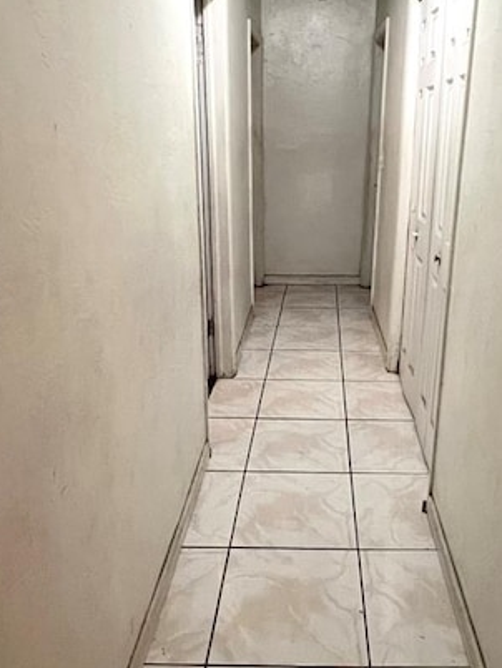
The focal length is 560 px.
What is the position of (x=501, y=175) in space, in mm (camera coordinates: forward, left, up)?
(1331, -636, 406)

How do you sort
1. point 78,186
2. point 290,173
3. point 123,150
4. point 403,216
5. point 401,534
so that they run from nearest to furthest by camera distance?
1. point 78,186
2. point 123,150
3. point 401,534
4. point 403,216
5. point 290,173

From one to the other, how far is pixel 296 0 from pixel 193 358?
3.46m

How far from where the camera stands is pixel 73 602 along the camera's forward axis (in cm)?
116

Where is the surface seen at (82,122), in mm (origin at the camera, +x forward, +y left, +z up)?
(1069, 310, 406)

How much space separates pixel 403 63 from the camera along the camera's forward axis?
2915 mm

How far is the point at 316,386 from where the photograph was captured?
3.13 metres

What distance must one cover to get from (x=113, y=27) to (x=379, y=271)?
2873 mm

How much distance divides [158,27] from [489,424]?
1387 mm

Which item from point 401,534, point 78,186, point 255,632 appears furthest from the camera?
point 401,534

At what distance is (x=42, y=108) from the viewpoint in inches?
36.1

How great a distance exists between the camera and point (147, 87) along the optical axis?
1439 millimetres

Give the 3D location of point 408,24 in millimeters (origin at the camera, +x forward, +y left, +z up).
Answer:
(2732, -826, 1625)

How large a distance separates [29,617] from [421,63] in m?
2.69

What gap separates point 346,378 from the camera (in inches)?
126

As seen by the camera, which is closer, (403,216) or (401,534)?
(401,534)

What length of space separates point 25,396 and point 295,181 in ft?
13.4

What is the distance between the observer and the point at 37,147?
910 millimetres

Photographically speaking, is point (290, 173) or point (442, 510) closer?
point (442, 510)

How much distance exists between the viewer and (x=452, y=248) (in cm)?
181

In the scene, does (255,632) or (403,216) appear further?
(403,216)

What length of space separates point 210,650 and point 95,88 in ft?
4.85

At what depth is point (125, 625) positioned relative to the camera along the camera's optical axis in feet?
4.86
